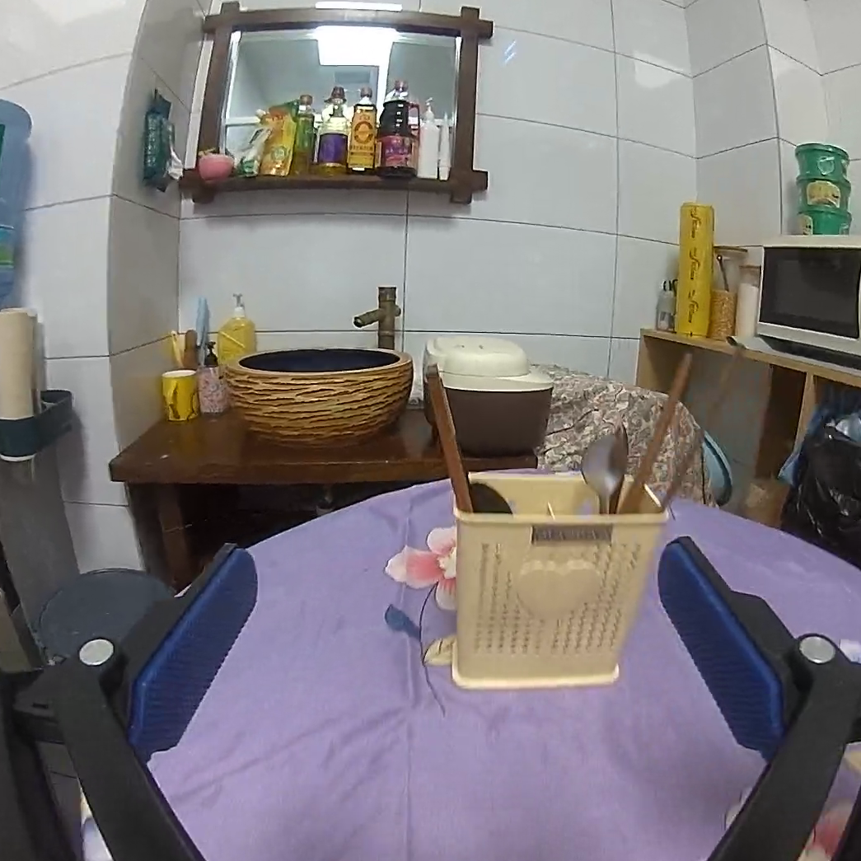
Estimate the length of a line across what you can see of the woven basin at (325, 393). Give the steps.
Physical size ≈ 33.7 cm
Edges: (230, 396), (408, 396)
Size in the image = 408 − 230 = 178 px
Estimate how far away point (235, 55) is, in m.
1.01
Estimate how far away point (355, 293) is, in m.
1.23
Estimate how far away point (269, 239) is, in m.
1.15
